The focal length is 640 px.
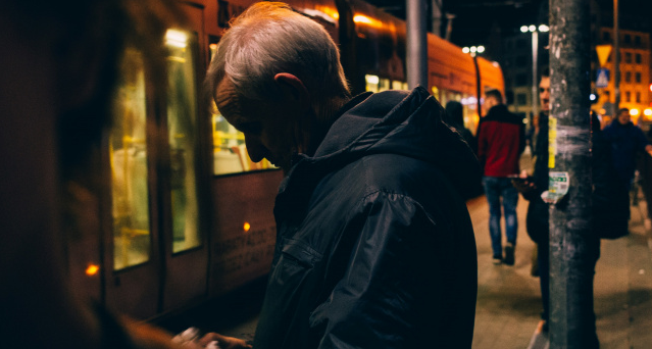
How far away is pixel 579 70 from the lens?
4.01 meters

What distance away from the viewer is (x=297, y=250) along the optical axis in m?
1.30

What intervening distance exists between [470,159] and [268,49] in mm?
516

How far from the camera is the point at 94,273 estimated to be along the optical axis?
0.60 m

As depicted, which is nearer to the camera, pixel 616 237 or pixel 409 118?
pixel 409 118

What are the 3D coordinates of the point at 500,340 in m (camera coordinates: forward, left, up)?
(5.27, -1.39, -1.33)

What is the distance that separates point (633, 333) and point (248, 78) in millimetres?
5158

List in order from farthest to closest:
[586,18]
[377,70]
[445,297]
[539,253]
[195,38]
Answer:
[377,70], [539,253], [586,18], [445,297], [195,38]

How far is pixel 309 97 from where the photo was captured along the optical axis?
1485 millimetres

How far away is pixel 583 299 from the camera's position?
164 inches

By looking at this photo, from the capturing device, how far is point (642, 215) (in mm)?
12851

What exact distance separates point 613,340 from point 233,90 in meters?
4.88

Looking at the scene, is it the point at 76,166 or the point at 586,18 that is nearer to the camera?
the point at 76,166

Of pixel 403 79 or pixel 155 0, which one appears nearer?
pixel 155 0

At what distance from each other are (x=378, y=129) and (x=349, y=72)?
21.1 feet

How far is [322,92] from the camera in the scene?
4.97 ft

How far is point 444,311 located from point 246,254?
443 centimetres

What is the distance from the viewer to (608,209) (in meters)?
4.34

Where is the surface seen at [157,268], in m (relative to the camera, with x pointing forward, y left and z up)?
(4.35, 1.15, -0.64)

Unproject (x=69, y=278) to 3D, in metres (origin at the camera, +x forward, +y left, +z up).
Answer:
(0.58, 0.23, -0.09)

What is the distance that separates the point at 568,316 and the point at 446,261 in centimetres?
331

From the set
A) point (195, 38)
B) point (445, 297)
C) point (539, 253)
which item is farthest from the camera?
point (539, 253)

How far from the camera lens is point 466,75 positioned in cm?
1515
